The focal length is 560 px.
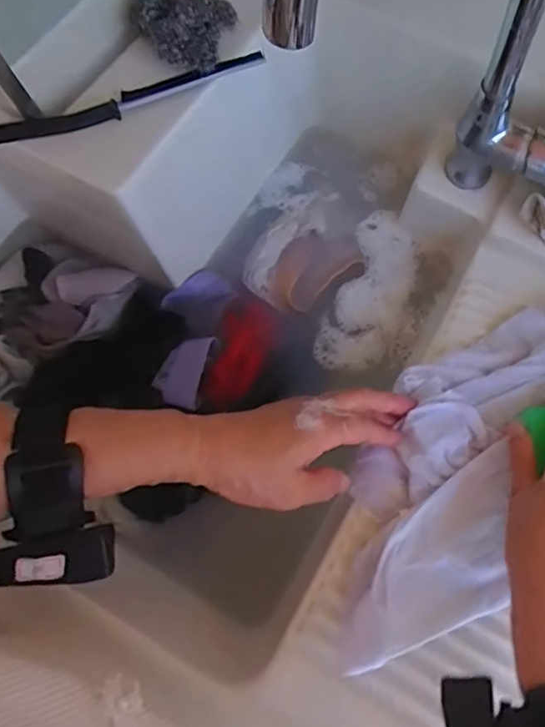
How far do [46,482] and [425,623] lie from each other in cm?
24.2

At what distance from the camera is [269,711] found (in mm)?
378

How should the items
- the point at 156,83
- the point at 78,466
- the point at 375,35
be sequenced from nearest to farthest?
the point at 78,466 → the point at 156,83 → the point at 375,35

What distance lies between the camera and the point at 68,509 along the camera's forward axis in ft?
1.16

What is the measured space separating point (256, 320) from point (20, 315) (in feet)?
0.73

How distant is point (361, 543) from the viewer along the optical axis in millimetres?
403

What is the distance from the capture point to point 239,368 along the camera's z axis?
1.757 ft

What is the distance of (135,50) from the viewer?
0.44 meters

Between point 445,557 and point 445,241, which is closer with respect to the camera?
point 445,557

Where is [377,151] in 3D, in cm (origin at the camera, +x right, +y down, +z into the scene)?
(11.3, -22.8, 56.8)

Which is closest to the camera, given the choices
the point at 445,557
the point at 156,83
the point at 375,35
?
the point at 445,557

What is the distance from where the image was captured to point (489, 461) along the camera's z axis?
40.2 cm

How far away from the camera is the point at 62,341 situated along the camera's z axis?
547 millimetres

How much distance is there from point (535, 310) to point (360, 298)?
16.6cm

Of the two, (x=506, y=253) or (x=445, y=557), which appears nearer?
(x=445, y=557)

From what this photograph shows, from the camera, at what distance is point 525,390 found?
0.41 m

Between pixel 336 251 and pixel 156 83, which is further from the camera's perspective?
pixel 336 251

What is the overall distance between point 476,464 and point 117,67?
1.337 feet

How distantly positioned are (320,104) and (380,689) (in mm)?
511

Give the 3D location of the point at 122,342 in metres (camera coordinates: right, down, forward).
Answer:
(-0.137, -0.025, 0.570)

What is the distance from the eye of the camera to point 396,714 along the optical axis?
37.5cm

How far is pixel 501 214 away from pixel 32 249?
44.9 centimetres

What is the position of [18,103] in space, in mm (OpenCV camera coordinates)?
(-181, -192, 425)
